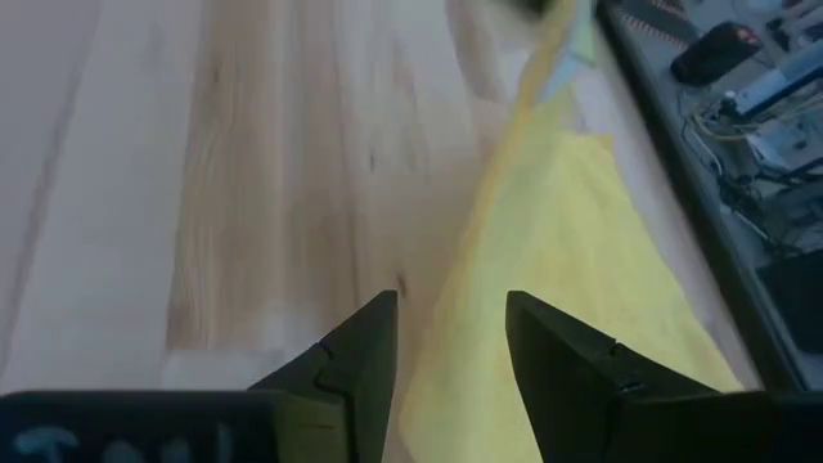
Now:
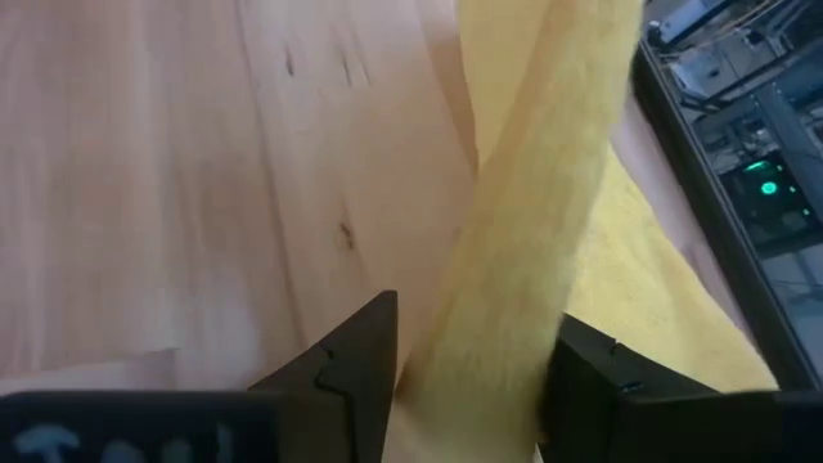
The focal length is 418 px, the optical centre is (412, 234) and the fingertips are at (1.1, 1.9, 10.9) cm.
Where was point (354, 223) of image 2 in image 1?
[407, 278]
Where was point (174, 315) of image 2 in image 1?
[284, 322]
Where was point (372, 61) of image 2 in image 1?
[433, 155]
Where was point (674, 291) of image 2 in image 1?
[695, 357]
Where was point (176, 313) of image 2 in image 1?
[286, 320]
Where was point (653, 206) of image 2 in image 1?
[686, 292]
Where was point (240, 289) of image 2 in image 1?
[325, 310]
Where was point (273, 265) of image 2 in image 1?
[349, 298]
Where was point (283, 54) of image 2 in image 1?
[368, 148]
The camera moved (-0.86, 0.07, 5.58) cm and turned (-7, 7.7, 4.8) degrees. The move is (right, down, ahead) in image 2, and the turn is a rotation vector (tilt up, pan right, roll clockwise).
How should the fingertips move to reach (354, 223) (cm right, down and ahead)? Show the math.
Match in image 1: (407, 278)
Lens distortion: small
Without the rotation = (407, 278) rotated by (7, -7.7, -4.8) degrees = (352, 230)
Parallax in y = 230 - 223 = 7 px, too small to triangulate
Depth ~ 15.7 cm
Right of the camera = (x - centre x) * depth / focal length = (354 - 412) * 15.7 / 418 = -2.2 cm
Down from the camera = (y - centre y) * depth / focal length = (223 - 234) * 15.7 / 418 = -0.4 cm
Offset = (right, down, depth) - fingertips = (-2.2, -0.4, 15.7) - (1.1, 1.9, 10.9) = (-3.3, -2.3, 4.8) cm
Between the fingers? no
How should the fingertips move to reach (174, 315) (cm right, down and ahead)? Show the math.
Match in image 1: (284, 322)
Lens distortion: small
Without the rotation = (284, 322) rotated by (7, -7.7, -4.8) degrees = (229, 286)
Parallax in x = 229 - 174 = 55 px
Pixels from centre = 229 - 412 = -183 px
Depth = (focal length * move right - pixels from centre * move ahead) / parallax = (418 * (-0.86) - (-183) * 5.58) / 55 = (-359.48 - (-1021.14)) / 55 = 661.66 / 55 = 12.0 cm
Right of the camera = (x - centre x) * depth / focal length = (174 - 412) * 12.0 / 418 = -6.8 cm
Down from the camera = (y - centre y) * depth / focal length = (315 - 234) * 12.0 / 418 = 2.3 cm
Offset = (right, down, depth) - fingertips = (-6.8, 2.3, 12.0) - (1.1, 1.9, 10.9) = (-7.9, 0.4, 1.1) cm
Between the fingers? no
